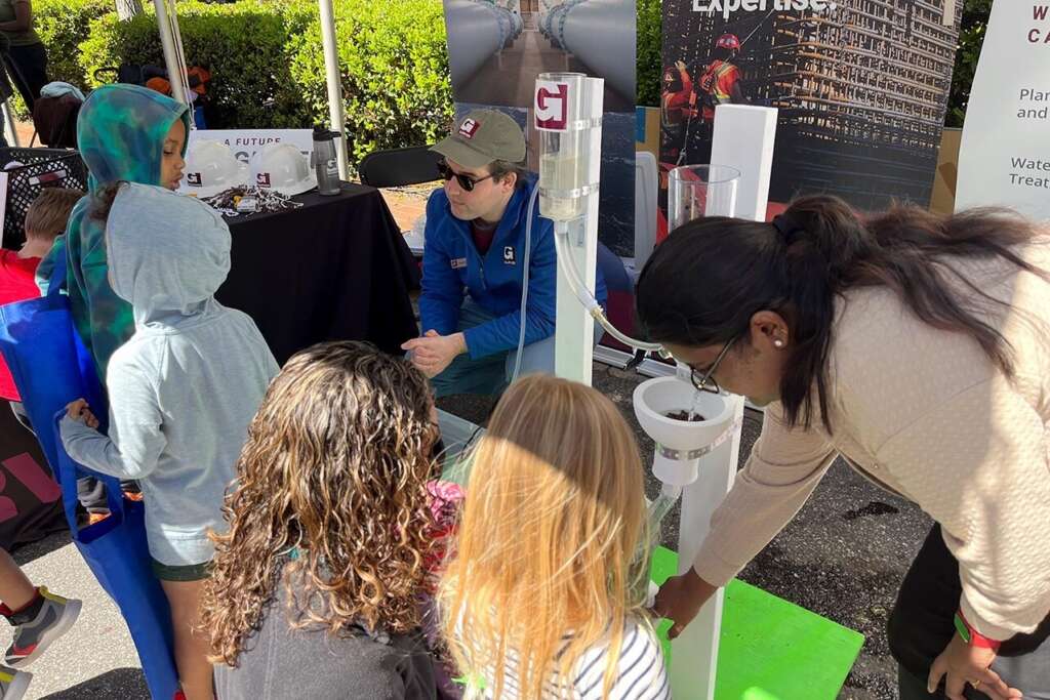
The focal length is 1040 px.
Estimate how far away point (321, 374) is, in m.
1.719
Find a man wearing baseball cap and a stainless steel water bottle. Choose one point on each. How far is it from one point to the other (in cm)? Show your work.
Man wearing baseball cap: pixel (484, 264), depth ≈ 291.9 cm
Stainless steel water bottle: pixel (325, 162), depth ≈ 341.7 cm
Offset in the image plane ≈ 65.8 cm
Depth offset = 341.7 − 291.9 = 49.8 cm
Distance = √(offset in the image plane² + depth offset²) = √(65.8² + 49.8²) = 82.5 cm
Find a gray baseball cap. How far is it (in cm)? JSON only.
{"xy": [483, 139], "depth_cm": 273.7}
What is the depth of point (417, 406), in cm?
174.6
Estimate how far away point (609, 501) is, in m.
1.654
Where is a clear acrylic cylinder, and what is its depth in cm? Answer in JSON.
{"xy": [563, 143], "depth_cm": 181.1}
